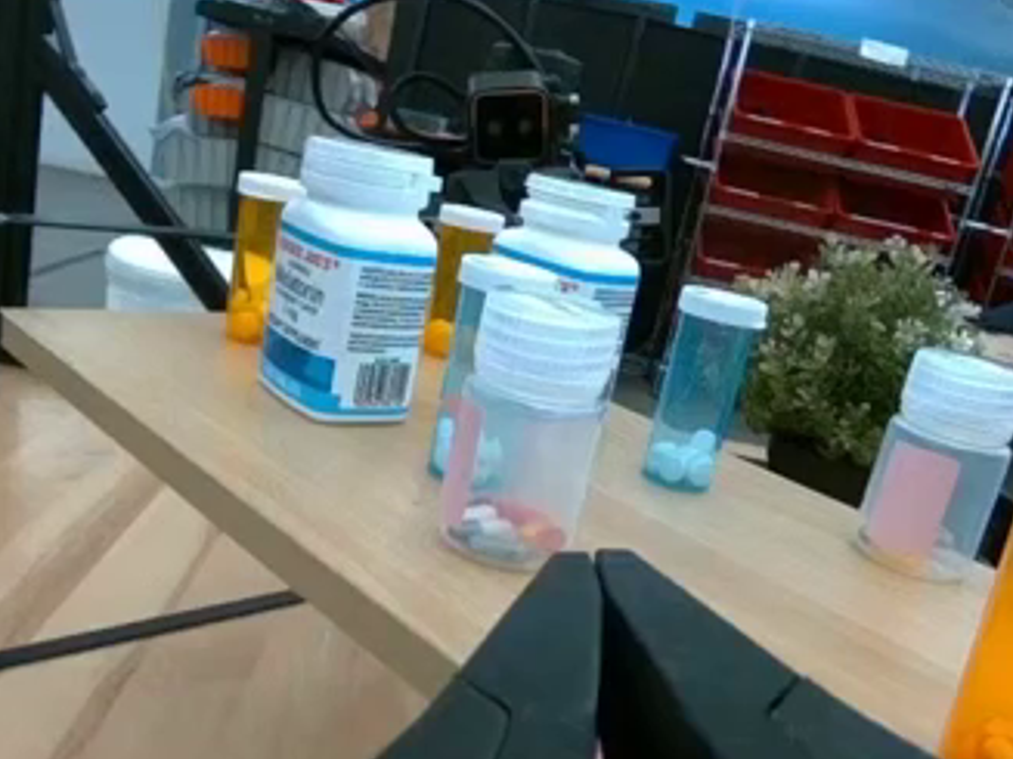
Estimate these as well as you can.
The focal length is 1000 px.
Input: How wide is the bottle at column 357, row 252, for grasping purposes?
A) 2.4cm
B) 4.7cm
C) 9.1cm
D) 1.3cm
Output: B
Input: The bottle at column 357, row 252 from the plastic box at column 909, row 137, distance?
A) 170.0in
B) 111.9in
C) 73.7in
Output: A
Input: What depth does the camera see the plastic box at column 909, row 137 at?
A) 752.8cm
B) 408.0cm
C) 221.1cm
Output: B
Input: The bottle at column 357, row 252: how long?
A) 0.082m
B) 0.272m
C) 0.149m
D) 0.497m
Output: A
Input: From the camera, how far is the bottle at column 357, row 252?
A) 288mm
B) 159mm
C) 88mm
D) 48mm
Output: A
